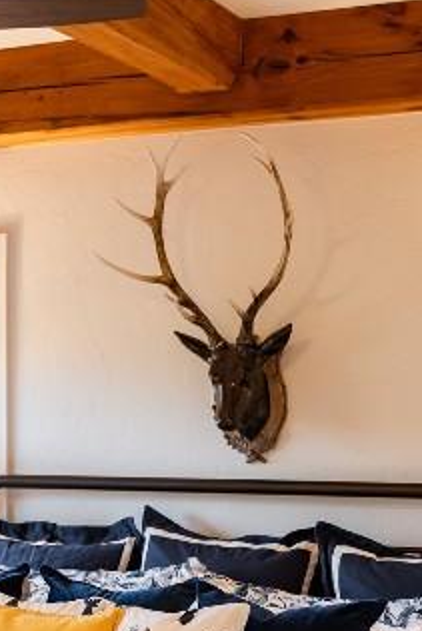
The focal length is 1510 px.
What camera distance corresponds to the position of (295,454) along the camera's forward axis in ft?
14.7

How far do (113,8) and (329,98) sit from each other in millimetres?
1624

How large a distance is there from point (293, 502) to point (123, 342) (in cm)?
76

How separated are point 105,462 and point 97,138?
3.35 feet

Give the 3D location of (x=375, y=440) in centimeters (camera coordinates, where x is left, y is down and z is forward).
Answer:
(-47, 36, 439)

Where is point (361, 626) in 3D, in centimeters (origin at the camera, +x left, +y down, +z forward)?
(-34, 71, 344)

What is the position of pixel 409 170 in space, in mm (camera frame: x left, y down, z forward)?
(-563, -410, 4417)

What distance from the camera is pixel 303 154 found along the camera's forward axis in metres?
4.54

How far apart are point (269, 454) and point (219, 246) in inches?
25.6

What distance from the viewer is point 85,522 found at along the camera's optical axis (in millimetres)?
4761

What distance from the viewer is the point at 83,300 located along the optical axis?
4819 mm

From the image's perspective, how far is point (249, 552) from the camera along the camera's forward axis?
425cm

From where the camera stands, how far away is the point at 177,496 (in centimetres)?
461

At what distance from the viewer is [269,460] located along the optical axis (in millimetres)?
4503

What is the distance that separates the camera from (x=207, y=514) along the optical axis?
456 cm

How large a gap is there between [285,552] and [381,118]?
1280 millimetres

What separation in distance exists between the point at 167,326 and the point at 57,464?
0.58 m

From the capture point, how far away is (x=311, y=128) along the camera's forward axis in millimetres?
4532
